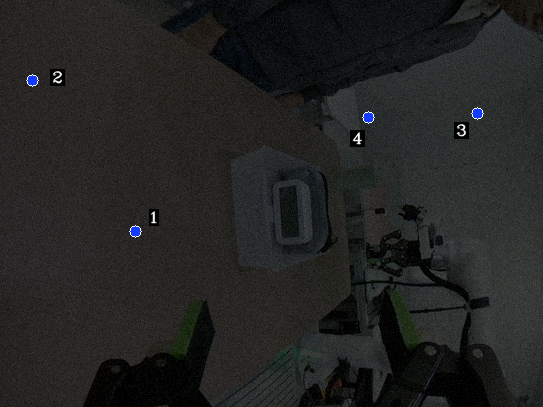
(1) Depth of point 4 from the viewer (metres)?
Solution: 3.44 meters
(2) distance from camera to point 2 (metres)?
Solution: 0.25 meters
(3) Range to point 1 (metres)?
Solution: 0.37 meters
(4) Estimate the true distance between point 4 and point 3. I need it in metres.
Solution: 1.28 meters
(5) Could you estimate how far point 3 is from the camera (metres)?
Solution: 2.78 meters
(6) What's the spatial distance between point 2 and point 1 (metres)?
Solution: 0.22 meters
